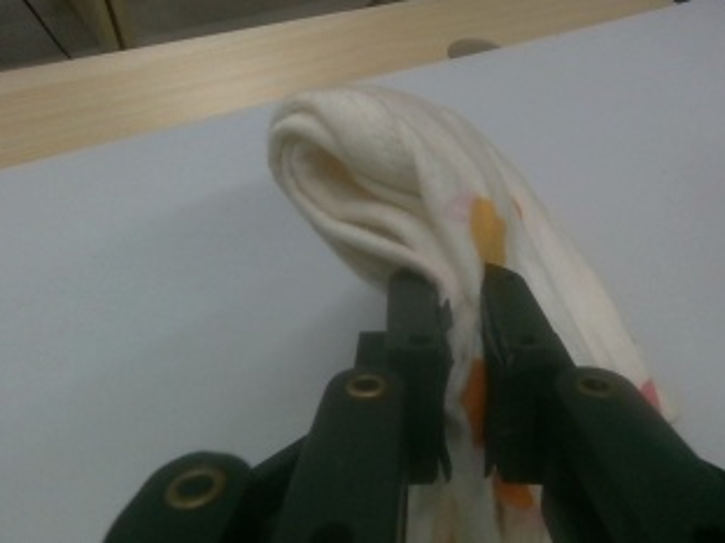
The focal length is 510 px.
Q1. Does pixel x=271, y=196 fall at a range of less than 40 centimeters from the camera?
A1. Yes.

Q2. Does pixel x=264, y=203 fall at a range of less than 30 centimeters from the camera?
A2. Yes.

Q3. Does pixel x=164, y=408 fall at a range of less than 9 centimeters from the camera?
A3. No.

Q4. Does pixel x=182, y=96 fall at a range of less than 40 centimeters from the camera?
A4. Yes.

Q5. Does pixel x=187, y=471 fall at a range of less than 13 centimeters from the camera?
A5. Yes.

